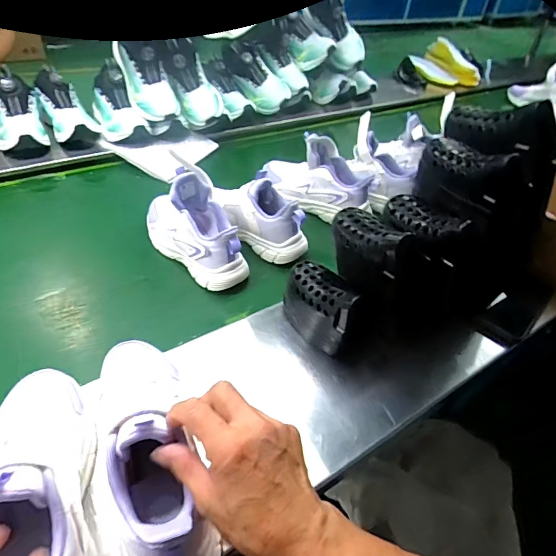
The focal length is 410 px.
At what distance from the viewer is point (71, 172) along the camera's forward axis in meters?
0.86

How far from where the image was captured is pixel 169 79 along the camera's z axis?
886 millimetres

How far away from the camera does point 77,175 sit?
0.86 meters

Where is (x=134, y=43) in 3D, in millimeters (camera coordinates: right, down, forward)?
(-287, -468, 820)

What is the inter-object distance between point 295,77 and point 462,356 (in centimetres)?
82.5

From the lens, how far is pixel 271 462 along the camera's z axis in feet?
0.94

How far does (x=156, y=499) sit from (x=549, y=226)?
0.66 m

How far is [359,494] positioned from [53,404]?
722 mm

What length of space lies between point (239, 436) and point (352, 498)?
737 mm

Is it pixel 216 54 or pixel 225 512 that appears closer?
pixel 225 512

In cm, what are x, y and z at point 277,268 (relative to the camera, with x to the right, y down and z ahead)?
(0.0, -1.6, 70.8)

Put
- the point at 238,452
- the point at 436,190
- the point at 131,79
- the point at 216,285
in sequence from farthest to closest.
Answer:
the point at 131,79 → the point at 216,285 → the point at 436,190 → the point at 238,452

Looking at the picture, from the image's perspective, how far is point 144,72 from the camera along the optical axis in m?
0.84

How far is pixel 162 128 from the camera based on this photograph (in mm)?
913

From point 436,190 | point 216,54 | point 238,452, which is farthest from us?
point 216,54

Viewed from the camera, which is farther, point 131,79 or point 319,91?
point 319,91

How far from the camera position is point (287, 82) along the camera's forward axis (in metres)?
1.07

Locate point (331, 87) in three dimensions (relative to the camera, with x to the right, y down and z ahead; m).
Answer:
(0.148, -0.528, 1.141)

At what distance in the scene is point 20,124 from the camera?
0.81 metres

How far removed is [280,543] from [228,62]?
3.371ft

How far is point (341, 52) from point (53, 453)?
43.73 inches

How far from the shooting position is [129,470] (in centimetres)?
37.2

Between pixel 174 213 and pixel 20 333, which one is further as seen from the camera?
pixel 174 213
